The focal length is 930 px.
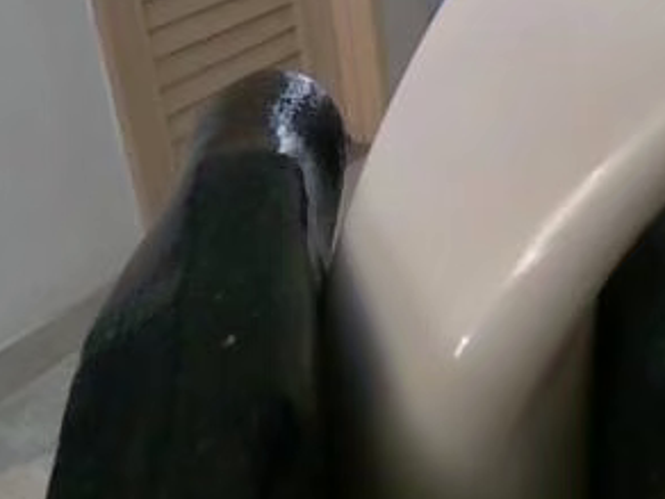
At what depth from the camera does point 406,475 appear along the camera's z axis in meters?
0.06

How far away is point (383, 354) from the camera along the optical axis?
0.206 feet

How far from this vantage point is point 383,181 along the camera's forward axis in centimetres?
6.7

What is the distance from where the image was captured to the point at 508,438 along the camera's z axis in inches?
2.39

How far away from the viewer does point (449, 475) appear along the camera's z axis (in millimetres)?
61

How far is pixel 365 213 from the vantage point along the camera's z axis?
0.219ft

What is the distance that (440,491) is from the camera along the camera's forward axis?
0.204ft

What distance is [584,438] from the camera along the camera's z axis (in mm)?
65

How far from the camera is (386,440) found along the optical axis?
0.06 meters
